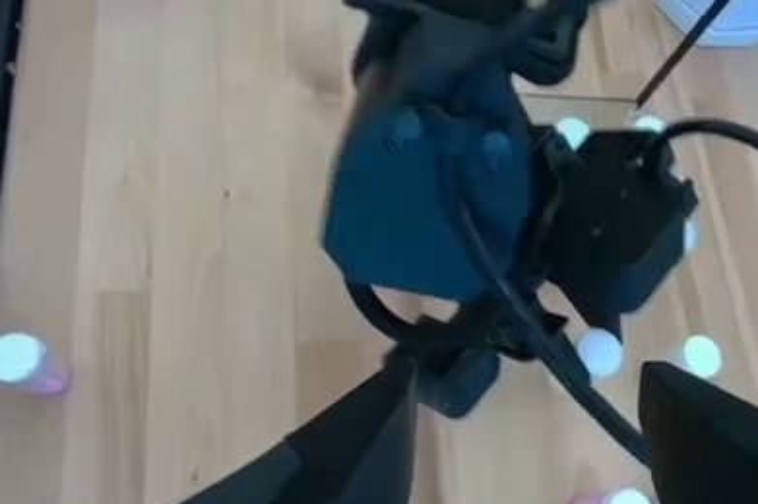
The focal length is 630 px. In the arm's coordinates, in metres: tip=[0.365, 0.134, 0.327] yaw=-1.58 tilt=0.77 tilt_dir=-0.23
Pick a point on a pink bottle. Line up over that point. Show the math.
Pink bottle: pixel (20, 363)
Spot straight below the gripper: (377, 499)
Error right in the picture ≈ -0.203 m
Error up in the picture ≈ 0.062 m
Picture right, in the arm's axes = (cos(yaw), sin(yaw)) = (cos(-1.58), sin(-1.58)) = (-0.009, -1.000)
Picture up, in the arm's axes = (-sin(yaw), cos(yaw)) = (1.000, -0.009)
Move = error right × picture right + error up × picture up = -0.203 × (-0.009, -1.000) + 0.062 × (1.000, -0.009) = (0.064, 0.202) m
Goal = tip + move = (0.365, 0.134) + (0.064, 0.202) = (0.429, 0.336) m
Length of the move = √(0.064² + 0.202²) = 0.212 m
Lined up already (within 0.02 m)? 0.212 ≥ 0.02, so no
